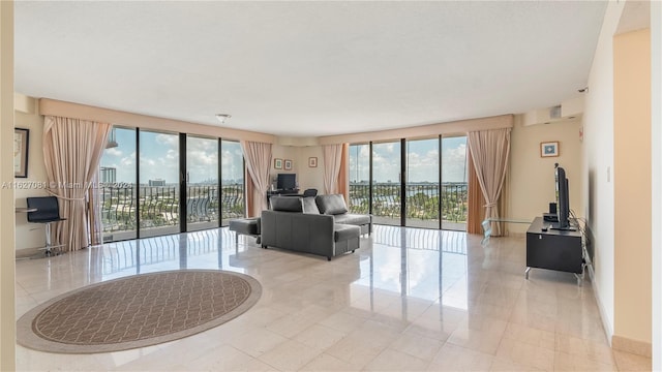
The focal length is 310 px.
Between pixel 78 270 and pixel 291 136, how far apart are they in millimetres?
6052

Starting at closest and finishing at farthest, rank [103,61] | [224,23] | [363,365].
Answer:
[363,365], [224,23], [103,61]

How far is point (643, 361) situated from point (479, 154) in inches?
193

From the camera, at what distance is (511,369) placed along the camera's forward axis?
1.94 meters

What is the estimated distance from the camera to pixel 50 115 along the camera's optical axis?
5.00 m

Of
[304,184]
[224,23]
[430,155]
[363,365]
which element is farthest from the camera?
[304,184]

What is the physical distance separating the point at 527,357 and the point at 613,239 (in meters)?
1.04

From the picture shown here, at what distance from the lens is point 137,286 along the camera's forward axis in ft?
11.3

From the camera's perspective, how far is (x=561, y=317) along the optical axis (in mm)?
2678

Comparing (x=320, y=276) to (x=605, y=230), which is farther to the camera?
(x=320, y=276)

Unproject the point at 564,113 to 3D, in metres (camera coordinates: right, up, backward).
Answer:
(3.83, 1.20, -5.16)

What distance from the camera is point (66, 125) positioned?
5.20 meters

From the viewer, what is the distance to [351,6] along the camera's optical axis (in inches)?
90.7

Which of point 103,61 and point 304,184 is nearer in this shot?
point 103,61

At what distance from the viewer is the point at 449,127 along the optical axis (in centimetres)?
679

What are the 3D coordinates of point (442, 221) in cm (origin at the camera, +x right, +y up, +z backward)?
(261, -84, -738)

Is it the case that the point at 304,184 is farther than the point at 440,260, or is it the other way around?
the point at 304,184

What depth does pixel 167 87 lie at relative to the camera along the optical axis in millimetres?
4262

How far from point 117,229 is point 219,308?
470cm

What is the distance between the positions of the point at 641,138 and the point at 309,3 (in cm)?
244

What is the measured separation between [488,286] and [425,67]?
253 cm

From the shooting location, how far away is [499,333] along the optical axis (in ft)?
7.87

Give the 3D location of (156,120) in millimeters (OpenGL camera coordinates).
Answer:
(-3462, 1305, -6238)
